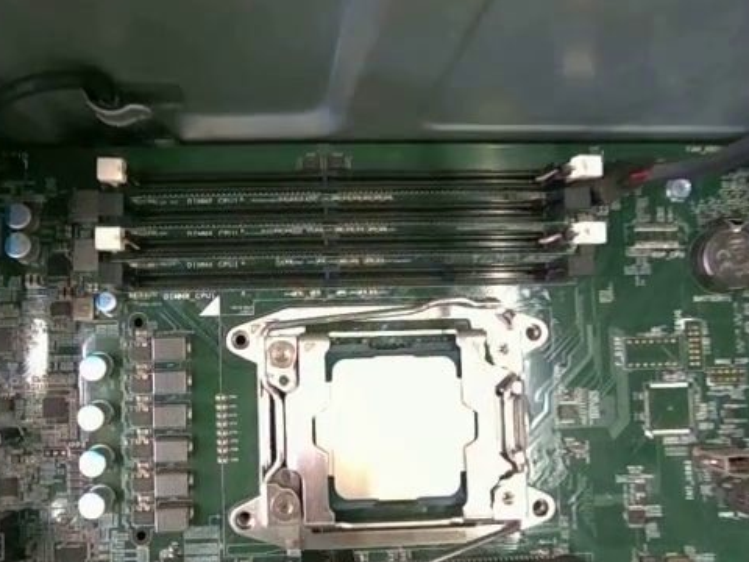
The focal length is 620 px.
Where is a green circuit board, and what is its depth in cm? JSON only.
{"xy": [656, 367], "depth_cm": 20.1}
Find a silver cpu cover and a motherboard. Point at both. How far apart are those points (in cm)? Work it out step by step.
Silver cpu cover: at (395, 433), depth ≈ 18.7 cm
Motherboard: at (114, 316), depth ≈ 19.3 cm
Difference across the image ≈ 9.4 cm
Depth difference = 19.3 − 18.7 = 0.6 cm
Straight-line distance = √(difference across the image² + depth difference²) = √(9.4² + 0.6²) = 9.4 cm
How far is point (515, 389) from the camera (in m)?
0.19
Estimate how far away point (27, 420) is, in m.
0.19
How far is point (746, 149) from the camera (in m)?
0.15
